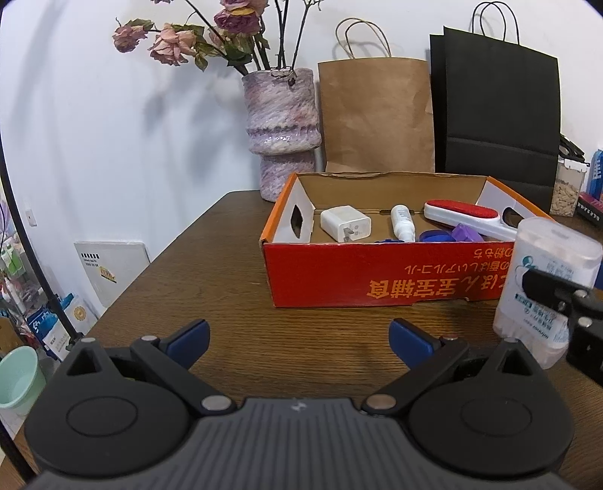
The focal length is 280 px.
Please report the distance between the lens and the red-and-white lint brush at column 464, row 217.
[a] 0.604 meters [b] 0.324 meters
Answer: b
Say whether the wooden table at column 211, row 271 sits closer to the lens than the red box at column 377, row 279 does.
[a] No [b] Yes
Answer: a
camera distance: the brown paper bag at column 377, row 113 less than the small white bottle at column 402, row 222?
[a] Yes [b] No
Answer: b
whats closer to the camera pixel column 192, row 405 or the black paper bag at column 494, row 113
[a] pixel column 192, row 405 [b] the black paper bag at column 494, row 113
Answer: a
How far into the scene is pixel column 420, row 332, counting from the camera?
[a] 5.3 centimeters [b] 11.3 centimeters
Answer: b
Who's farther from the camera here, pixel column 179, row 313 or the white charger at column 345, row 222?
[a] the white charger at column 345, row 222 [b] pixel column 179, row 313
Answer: a
